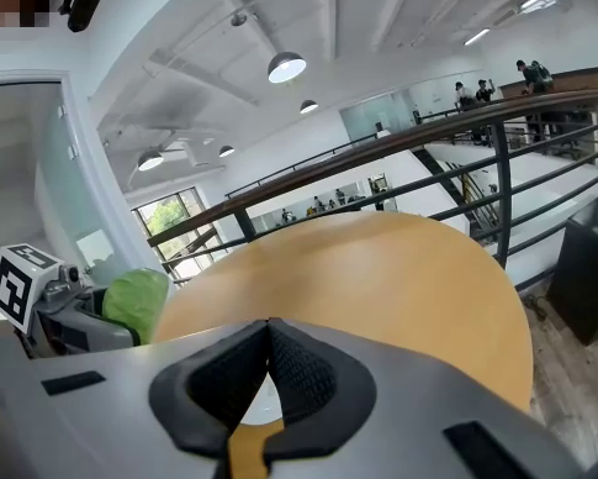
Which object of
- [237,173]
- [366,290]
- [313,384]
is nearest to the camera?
[313,384]

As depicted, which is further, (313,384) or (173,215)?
(173,215)

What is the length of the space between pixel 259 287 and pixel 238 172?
6.548 m

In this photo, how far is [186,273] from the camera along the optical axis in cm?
480.3

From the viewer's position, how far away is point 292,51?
3267 mm

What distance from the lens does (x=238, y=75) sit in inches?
129.55

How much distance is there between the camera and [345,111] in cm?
531.3

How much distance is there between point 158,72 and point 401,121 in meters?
6.951

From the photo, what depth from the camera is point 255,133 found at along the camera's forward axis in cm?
557.3

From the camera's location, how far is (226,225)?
6034 mm

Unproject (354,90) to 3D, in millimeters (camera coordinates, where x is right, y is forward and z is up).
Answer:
(1923, 4865, 4658)

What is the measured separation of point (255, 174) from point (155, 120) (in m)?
3.657

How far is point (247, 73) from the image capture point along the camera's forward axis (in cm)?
334.5

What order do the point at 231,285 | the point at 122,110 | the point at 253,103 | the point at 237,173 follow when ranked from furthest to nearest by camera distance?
the point at 237,173
the point at 253,103
the point at 122,110
the point at 231,285

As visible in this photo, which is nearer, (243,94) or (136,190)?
(136,190)

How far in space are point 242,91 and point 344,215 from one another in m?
5.347

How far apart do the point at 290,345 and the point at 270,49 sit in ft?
15.806

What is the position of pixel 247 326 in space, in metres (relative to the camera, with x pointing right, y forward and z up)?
(-0.028, 0.100, -0.050)

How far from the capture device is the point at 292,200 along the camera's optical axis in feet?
20.458

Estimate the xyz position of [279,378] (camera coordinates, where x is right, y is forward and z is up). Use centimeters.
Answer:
(-0.9, 9.5, -8.0)

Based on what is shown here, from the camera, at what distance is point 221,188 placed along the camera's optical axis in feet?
21.144

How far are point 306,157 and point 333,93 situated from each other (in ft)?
7.516

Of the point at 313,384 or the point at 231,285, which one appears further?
the point at 231,285
